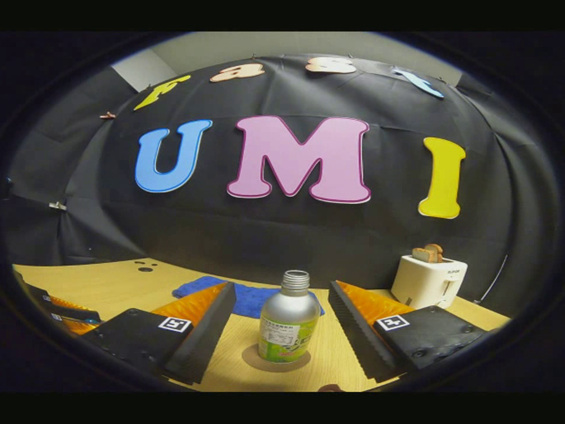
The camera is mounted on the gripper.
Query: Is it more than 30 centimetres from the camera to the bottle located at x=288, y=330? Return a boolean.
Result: false
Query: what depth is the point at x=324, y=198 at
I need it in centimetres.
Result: About 46.4 centimetres from the camera.
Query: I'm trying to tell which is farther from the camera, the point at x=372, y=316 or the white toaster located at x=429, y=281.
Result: I think the white toaster located at x=429, y=281.
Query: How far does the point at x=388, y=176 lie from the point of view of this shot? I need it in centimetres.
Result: Looks like 43.5 centimetres.
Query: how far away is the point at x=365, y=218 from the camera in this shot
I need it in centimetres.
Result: I'd say 45.8 centimetres.
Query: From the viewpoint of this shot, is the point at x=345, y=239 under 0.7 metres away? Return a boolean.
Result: true
